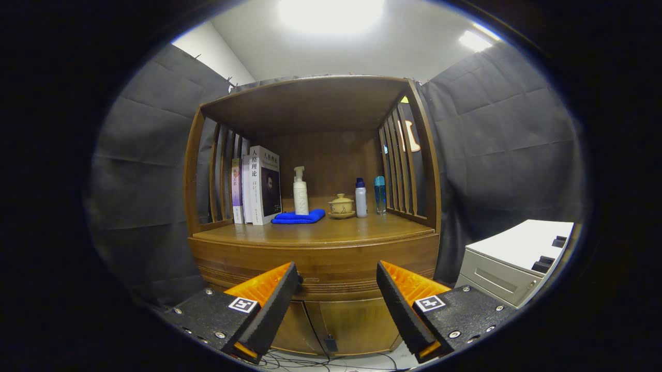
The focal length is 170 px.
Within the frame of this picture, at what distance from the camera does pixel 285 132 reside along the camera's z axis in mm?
587

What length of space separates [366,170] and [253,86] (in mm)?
1482

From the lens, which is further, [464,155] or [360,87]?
[464,155]

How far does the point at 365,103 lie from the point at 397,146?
0.170 meters

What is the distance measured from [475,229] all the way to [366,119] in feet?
3.269

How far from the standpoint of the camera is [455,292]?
62 millimetres

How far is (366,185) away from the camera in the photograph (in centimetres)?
63.2

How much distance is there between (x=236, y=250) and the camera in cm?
27.9

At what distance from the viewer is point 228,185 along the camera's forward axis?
476 mm

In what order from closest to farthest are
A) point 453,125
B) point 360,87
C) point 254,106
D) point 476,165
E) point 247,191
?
point 360,87 → point 254,106 → point 247,191 → point 476,165 → point 453,125

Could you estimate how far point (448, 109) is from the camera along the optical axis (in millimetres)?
944

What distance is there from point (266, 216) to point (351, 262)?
32.7cm

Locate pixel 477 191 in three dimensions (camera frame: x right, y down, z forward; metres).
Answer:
(0.874, -0.009, 0.782)

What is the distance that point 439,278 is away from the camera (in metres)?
0.947

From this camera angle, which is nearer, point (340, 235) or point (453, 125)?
point (340, 235)

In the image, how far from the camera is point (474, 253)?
351 millimetres

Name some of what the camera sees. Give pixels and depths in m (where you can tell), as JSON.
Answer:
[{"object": "countertop", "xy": [320, 230], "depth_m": 0.379}, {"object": "lidded cup", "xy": [341, 205], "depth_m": 0.507}, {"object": "blue cloth", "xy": [299, 217], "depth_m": 0.476}, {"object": "white cabinet", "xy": [512, 263]}, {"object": "drawer", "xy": [315, 263], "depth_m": 0.274}, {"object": "pump bottle", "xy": [300, 192], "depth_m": 0.535}]

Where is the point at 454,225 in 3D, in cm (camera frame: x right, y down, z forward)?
(81.2, 25.9, 94.0)
